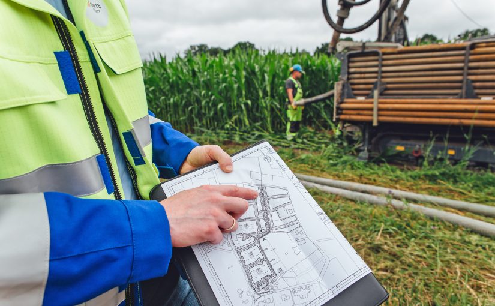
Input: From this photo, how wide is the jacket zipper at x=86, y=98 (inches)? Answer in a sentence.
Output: My estimate is 0.6 inches.
